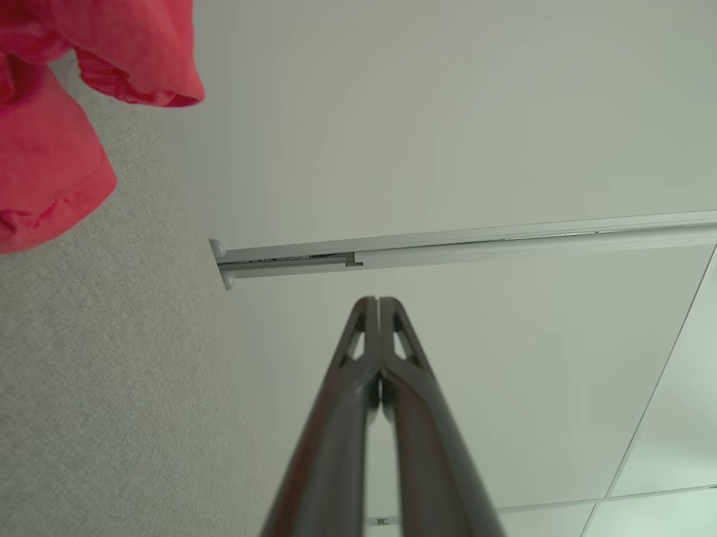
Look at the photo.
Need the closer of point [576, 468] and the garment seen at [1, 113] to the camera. The garment seen at [1, 113], I think.
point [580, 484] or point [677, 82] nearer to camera Closer: point [677, 82]
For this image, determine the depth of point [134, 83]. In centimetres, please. Roughly 16 centimetres.
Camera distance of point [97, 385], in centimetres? I'd say 21 centimetres.
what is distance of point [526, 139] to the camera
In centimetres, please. Looks like 67 centimetres.
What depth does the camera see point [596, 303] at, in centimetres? It's about 85 centimetres away.
